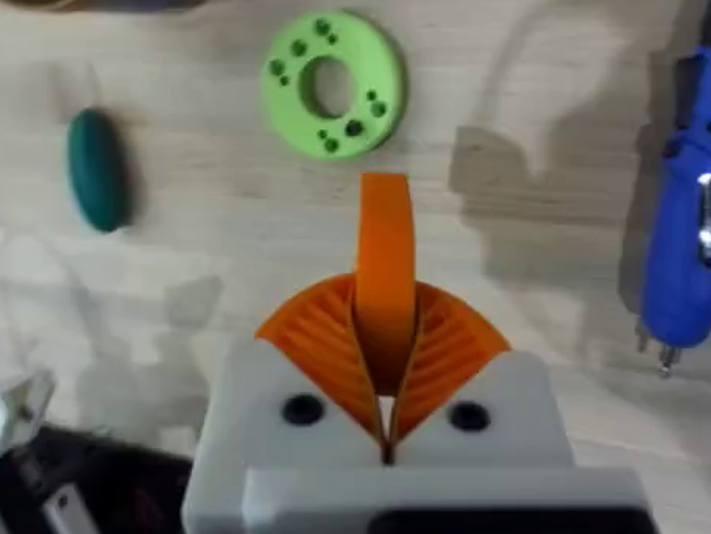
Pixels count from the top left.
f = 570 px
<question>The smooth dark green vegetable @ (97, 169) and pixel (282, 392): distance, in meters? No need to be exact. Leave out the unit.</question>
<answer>0.34</answer>
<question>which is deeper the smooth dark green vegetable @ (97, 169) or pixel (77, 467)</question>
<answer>pixel (77, 467)</answer>
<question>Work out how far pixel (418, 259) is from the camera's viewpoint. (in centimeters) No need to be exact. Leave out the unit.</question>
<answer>38</answer>
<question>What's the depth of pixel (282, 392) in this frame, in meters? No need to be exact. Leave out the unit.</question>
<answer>0.13</answer>
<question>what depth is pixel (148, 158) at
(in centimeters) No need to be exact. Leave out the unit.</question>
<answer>42</answer>
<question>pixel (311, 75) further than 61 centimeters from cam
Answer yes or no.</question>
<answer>No.</answer>
